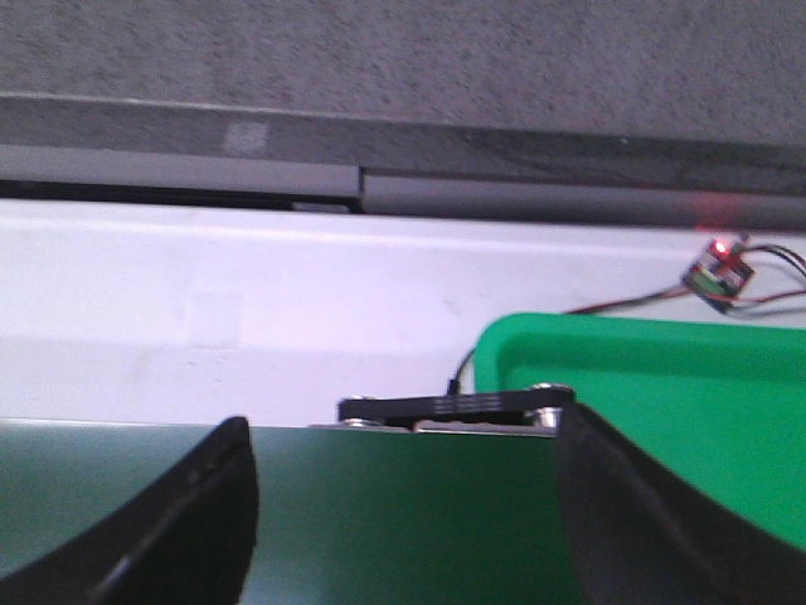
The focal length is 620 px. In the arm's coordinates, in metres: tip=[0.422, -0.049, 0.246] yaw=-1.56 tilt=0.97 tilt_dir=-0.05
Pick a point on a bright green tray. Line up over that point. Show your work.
Bright green tray: pixel (709, 396)
Spot straight below the gripper: (382, 598)
Error right in the picture ≈ 0.199 m
Error up in the picture ≈ 0.119 m
Picture right, in the arm's axes = (cos(yaw), sin(yaw)) = (cos(-1.56), sin(-1.56)) = (0.011, -1.000)
Picture up, in the arm's axes = (-sin(yaw), cos(yaw)) = (1.000, 0.011)
Move = error right × picture right + error up × picture up = 0.199 × (0.011, -1.000) + 0.119 × (1.000, 0.011) = (0.121, -0.198) m
Goal = tip + move = (0.422, -0.049) + (0.121, -0.198) = (0.543, -0.247) m
Length of the move = √(0.121² + (-0.198)²) = 0.232 m
Lined up before moving (within 0.02 m)? 0.232 ≥ 0.02, so no
